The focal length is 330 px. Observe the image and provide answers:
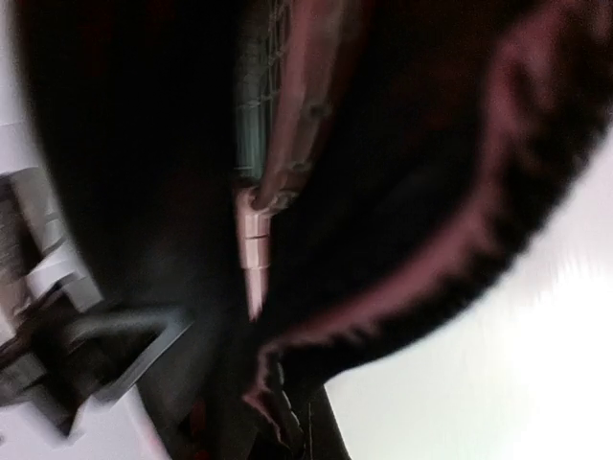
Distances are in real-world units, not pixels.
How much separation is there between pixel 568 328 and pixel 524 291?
3.2cm

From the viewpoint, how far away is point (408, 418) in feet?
0.639

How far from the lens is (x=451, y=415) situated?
0.172 metres

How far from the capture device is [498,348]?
0.145 m

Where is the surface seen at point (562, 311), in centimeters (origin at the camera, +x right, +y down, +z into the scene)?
(12.5, 3.9, 11.9)

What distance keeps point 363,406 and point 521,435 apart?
0.117 metres

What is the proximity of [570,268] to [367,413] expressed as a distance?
0.175 metres

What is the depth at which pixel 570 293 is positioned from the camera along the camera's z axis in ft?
0.377

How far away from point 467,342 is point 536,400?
57 mm

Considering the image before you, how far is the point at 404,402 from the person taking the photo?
193 mm

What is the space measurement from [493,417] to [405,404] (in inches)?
2.41

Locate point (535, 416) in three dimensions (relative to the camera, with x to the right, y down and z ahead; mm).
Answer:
(135, 106, 134)

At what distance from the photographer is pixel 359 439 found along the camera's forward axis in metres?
0.232

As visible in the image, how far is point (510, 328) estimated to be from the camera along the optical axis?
0.454 ft

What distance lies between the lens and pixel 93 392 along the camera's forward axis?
149 mm

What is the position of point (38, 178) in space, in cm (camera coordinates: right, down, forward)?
(-13.3, -2.6, 13.0)

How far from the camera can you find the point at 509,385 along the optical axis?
143 mm
